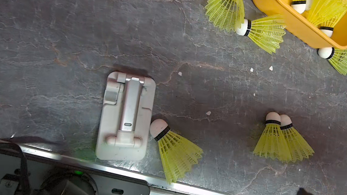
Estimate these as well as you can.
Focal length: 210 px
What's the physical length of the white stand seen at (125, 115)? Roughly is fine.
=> It's 0.11 m long.
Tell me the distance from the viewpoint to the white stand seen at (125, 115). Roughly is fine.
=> Close to 0.27 m.
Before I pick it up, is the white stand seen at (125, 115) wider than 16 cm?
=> nope
